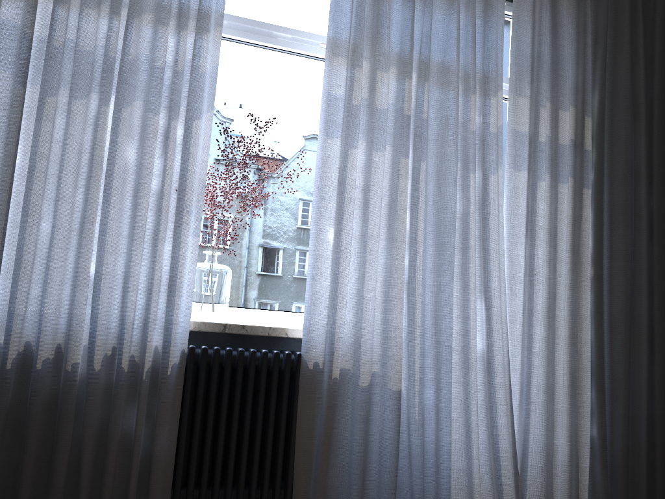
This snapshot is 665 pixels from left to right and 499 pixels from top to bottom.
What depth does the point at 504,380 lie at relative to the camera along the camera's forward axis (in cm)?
242

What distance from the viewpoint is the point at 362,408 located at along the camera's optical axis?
2241 millimetres

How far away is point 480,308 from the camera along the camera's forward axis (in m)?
2.47

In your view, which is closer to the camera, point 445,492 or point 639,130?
point 445,492

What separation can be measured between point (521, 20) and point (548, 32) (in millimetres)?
156

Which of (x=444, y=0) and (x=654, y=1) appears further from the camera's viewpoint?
(x=654, y=1)

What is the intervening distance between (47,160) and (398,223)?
133 centimetres

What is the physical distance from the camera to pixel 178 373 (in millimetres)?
2099

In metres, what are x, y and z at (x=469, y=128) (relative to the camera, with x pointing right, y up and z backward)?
(0.59, 0.56, -2.50)

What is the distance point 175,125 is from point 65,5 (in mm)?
566

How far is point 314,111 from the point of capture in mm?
2778

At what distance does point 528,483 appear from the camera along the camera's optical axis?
2.43 m

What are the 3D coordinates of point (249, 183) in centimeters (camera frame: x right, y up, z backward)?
(-38, 35, -265)

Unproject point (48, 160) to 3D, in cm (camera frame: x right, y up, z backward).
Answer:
(-100, 35, -202)

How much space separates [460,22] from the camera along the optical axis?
261 centimetres

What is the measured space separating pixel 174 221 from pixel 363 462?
1172 millimetres

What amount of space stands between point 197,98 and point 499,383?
1668 millimetres

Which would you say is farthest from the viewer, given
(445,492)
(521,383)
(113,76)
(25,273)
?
(521,383)

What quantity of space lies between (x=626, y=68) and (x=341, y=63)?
147 centimetres

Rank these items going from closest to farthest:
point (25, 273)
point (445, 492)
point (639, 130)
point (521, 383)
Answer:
point (25, 273) → point (445, 492) → point (521, 383) → point (639, 130)

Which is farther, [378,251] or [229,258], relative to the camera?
[229,258]

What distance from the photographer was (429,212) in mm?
2469

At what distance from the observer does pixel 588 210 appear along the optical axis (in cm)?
267
